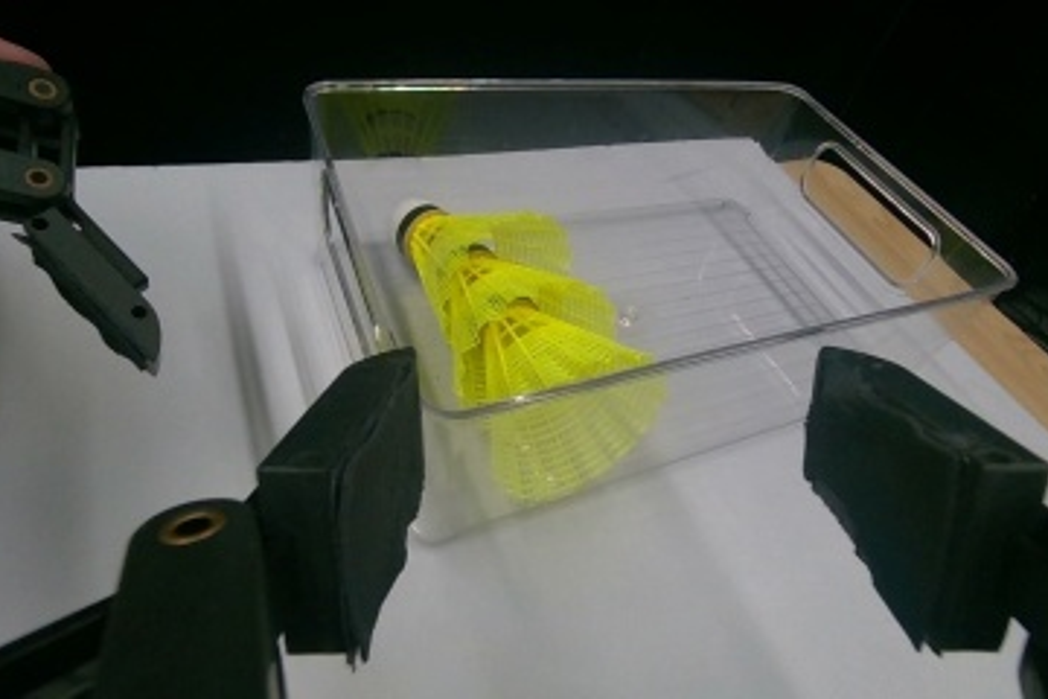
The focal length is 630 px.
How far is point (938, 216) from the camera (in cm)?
28.9
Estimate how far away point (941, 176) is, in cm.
136.3
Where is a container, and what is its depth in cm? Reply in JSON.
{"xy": [764, 249], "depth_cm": 37.5}
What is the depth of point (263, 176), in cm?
30.9
